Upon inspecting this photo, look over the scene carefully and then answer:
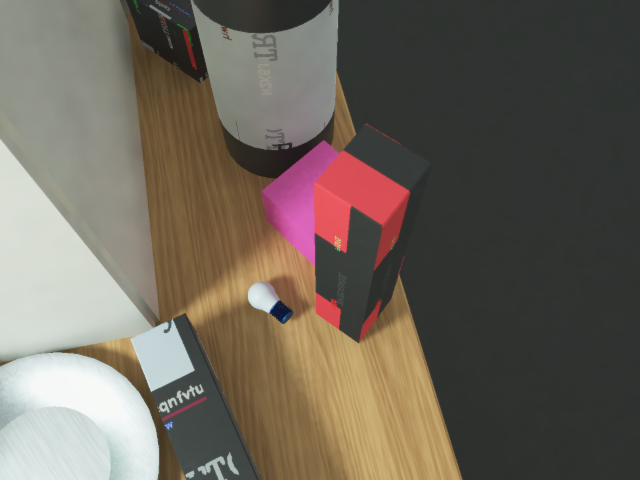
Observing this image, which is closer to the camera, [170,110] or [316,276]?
[316,276]

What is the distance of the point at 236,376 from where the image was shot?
419 mm

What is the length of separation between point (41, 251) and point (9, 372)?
0.492 ft

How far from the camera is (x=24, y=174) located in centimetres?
24.2

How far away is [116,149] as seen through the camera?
0.398 metres

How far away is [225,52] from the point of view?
366mm

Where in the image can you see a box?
[364, 227]

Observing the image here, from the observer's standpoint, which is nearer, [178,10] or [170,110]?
[178,10]

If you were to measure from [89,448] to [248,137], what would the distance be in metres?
0.229

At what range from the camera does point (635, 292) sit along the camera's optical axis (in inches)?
43.71

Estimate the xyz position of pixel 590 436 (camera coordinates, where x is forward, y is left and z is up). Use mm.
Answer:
(1006, -434, -315)

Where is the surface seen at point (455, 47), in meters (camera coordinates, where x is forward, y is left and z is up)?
(1.347, -0.291, 0.413)

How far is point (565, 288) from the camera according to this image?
1.113 m

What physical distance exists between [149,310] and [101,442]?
0.087 meters

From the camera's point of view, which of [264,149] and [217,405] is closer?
[217,405]

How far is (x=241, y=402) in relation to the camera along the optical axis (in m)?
0.412

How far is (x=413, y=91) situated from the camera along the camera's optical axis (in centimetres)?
129.7

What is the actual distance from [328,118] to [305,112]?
0.038m
